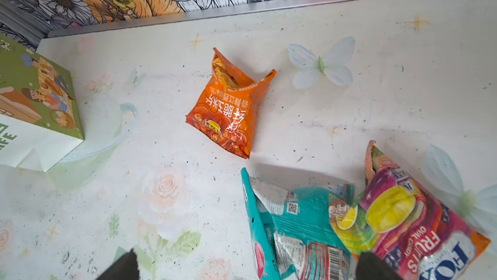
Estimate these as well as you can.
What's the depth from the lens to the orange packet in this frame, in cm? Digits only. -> 33.5
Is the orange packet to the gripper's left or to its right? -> left
